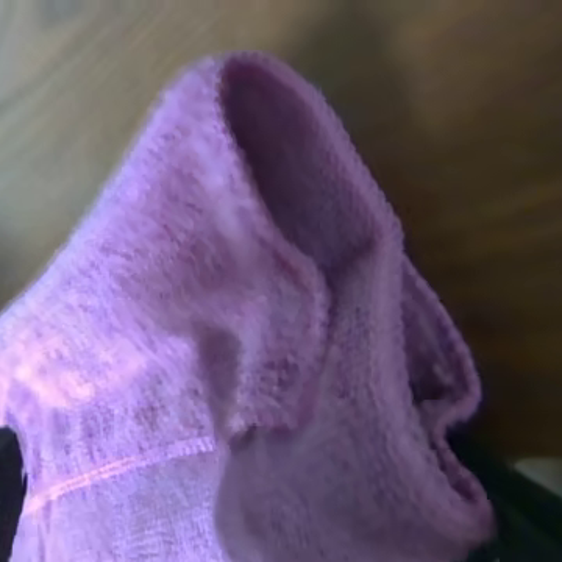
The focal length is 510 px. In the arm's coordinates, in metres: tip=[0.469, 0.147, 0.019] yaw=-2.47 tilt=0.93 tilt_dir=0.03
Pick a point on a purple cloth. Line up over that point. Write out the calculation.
Purple cloth: at (224, 373)
Spot straight below the gripper: (300, 440)
Offset right in the image: about -0.006 m
Offset up in the image: about 0.016 m
Image right, in the arm's axes = (cos(yaw), sin(yaw)) = (cos(-2.47), sin(-2.47)) = (-0.783, -0.622)
Image up, in the arm's axes = (-sin(yaw), cos(yaw)) = (0.622, -0.783)
Move = offset right * image right + offset up * image up = -0.006 * (-0.783, -0.622) + 0.016 * (0.622, -0.783) = (0.015, -0.009) m
New position = tip + move = (0.469, 0.147) + (0.015, -0.009) = (0.484, 0.138) m
Length of the move = sqrt(0.015^2 + (-0.009)^2) = 0.017 m
Lined up to begin with (within 0.02 m)? 0.017 < 0.02, so yes
